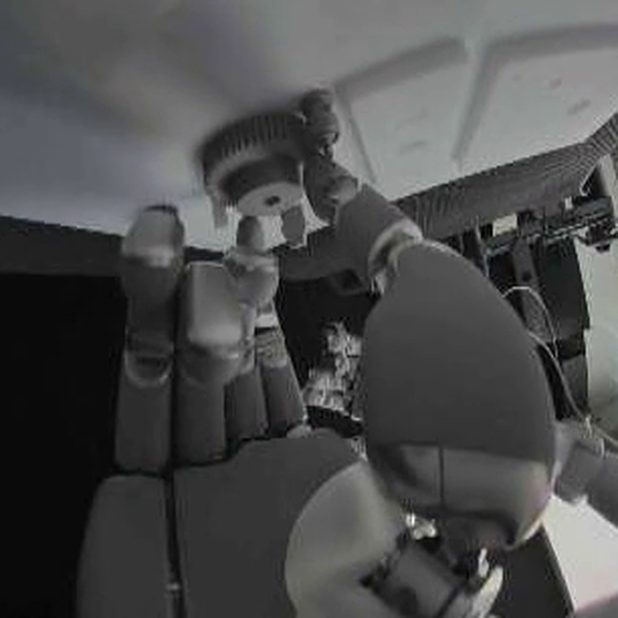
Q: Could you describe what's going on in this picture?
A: A grey robotic hand with jointed fingers and a large thumb reaches up toward a pale surface, with a round, ridged part at its fingertips. Behind it are a dark area, some cables and blurry equipment. The picture is almost entirely in shades of grey.
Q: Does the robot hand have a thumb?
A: Yes, it does.
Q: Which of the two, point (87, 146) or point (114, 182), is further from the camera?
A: point (114, 182)
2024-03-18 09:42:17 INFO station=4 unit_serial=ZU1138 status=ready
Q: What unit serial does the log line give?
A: ZU1138
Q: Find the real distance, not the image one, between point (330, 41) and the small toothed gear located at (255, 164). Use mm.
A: 50
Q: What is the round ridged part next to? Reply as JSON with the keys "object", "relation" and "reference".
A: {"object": "round ridged part", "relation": "next to", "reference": "robot fingertips"}
